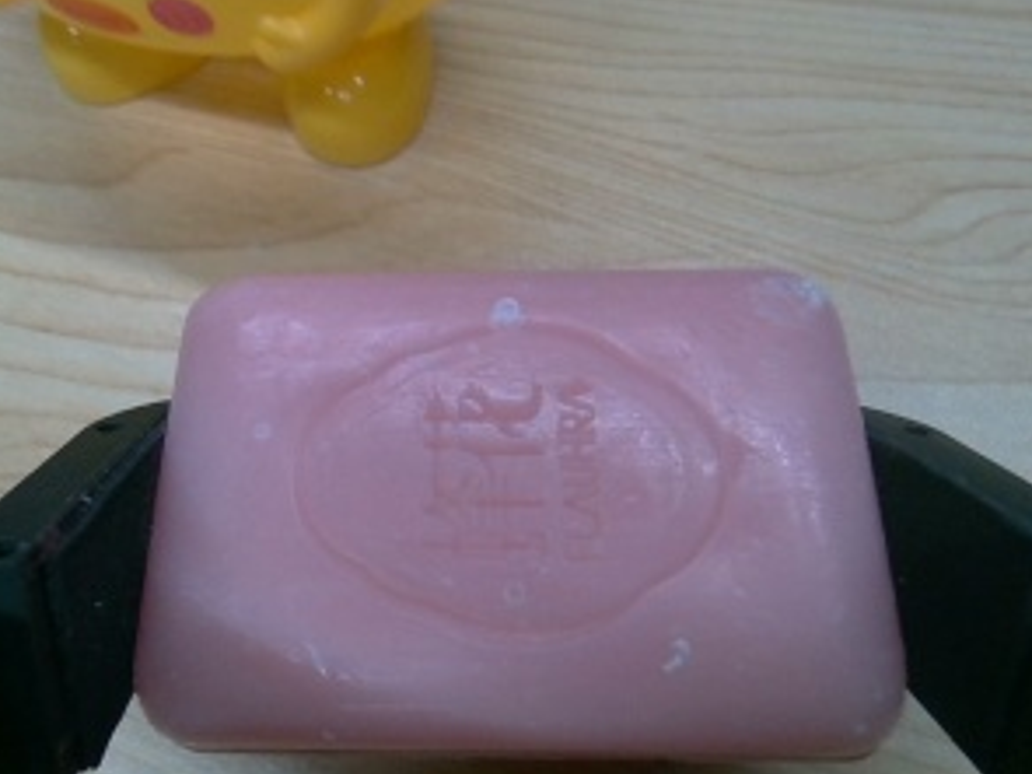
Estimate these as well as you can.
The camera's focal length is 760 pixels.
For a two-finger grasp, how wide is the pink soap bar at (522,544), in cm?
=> 4.9 cm.
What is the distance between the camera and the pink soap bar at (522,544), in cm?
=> 7.4 cm.
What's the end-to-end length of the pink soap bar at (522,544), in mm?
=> 73 mm.
